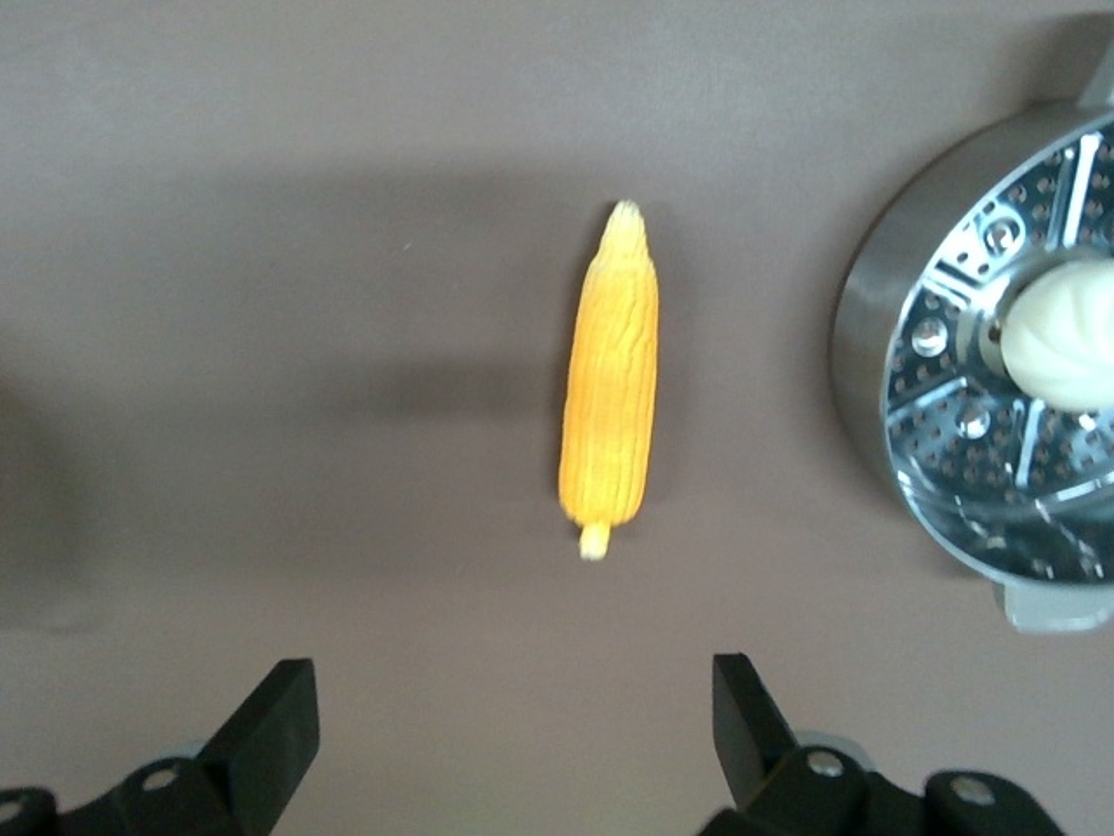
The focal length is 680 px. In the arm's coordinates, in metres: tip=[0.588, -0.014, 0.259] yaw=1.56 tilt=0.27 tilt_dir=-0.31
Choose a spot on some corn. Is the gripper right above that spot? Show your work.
Corn: at (613, 366)
Where the gripper would land: (570, 383)
Gap right in the picture ≈ 0.023 m
Gap up in the picture ≈ 0.013 m
Picture right, in the arm's axes = (cos(yaw), sin(yaw)) = (cos(1.56), sin(1.56)) = (0.011, 1.000)
Picture up, in the arm's axes = (-sin(yaw), cos(yaw)) = (-1.000, 0.011)
Move = gap right · picture right + gap up · picture up = 0.023 · (0.011, 1.000) + 0.013 · (-1.000, 0.011) = (-0.013, 0.023) m
Goal = tip + move = (0.588, -0.014) + (-0.013, 0.023) = (0.575, 0.009) m
Length of the move = √((-0.013)² + 0.023²) = 0.026 m
Lined up (within 0.02 m)? 0.026 ≥ 0.02, so no
